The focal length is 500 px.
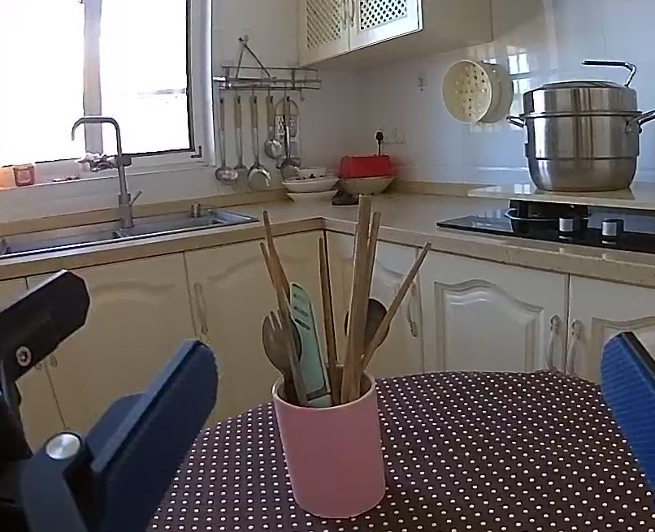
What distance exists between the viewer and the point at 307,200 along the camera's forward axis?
6.246 ft

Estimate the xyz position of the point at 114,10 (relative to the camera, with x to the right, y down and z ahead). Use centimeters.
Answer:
(-86.9, -93.7, 163.7)

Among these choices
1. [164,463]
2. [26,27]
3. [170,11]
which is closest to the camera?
[164,463]

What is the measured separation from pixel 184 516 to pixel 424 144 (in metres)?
1.74

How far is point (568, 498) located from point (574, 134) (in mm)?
850

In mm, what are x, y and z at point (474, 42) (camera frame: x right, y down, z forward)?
(493, -763, 1542)

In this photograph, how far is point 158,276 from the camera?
4.106ft

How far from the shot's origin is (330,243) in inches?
58.37

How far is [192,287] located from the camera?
1307 millimetres

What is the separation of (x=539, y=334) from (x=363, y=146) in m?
1.46

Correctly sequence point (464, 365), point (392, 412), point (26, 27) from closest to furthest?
point (392, 412), point (464, 365), point (26, 27)

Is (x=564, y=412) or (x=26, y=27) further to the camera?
(x=26, y=27)

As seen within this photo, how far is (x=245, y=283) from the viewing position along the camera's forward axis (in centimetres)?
139.2

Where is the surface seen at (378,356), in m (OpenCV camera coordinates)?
(0.138, 0.256, 1.400)

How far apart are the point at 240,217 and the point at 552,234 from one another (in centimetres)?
94.1

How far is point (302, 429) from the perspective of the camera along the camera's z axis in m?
0.36

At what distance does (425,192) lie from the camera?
193.2cm

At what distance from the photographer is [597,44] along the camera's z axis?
1179 millimetres

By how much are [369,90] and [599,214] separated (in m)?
1.37

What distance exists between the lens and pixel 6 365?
0.11 metres

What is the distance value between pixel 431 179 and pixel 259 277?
85.6 centimetres

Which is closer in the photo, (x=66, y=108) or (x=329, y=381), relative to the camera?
(x=329, y=381)

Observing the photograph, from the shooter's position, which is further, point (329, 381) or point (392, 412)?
point (392, 412)
